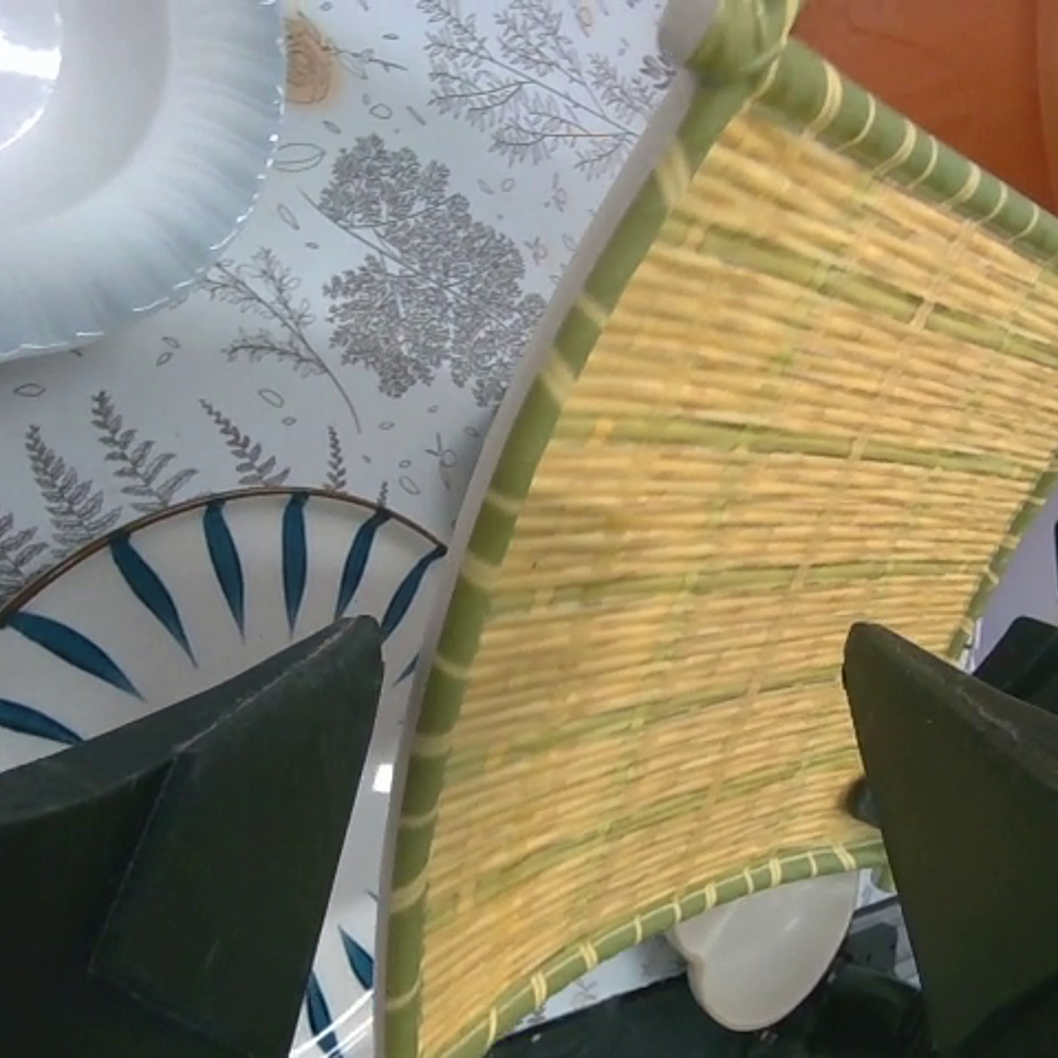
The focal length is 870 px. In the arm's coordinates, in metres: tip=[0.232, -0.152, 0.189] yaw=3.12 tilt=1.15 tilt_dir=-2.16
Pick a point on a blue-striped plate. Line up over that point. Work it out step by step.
Blue-striped plate: at (203, 589)
Spot straight below the gripper: (544, 634)
Gap right in the image ~ 0.003 m
Gap up in the image ~ 0.002 m
Image right, in the arm's axes = (cos(yaw), sin(yaw)) = (cos(3.12), sin(3.12)) = (-1.000, 0.022)
Image up, in the arm's axes = (-sin(yaw), cos(yaw)) = (-0.022, -1.000)
Move = gap right * image right + gap up * image up = 0.003 * (-1.000, 0.022) + 0.002 * (-0.022, -1.000) = (-0.003, -0.002) m
Target = tip + move = (0.232, -0.152) + (-0.003, -0.002) = (0.229, -0.154) m
Length of the move = sqrt((-0.003)**2 + (-0.002)**2) = 0.004 m
Lined up before the move (within 0.02 m)? 0.004 < 0.02, so yes
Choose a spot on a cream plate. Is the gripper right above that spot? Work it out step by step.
Cream plate: at (104, 126)
Spot straight below the gripper: (544, 634)
Gap right in the image ~ -0.031 m
Gap up in the image ~ 0.122 m
Image right, in the arm's axes = (cos(yaw), sin(yaw)) = (cos(3.12), sin(3.12)) = (-1.000, 0.022)
Image up, in the arm's axes = (-sin(yaw), cos(yaw)) = (-0.022, -1.000)
Move = gap right * image right + gap up * image up = -0.031 * (-1.000, 0.022) + 0.122 * (-0.022, -1.000) = (0.028, -0.123) m
Target = tip + move = (0.232, -0.152) + (0.028, -0.123) = (0.260, -0.275) m
Length of the move = sqrt(0.028**2 + (-0.123)**2) = 0.126 m
Lined up (within 0.02 m)? 0.126 >= 0.02, so no
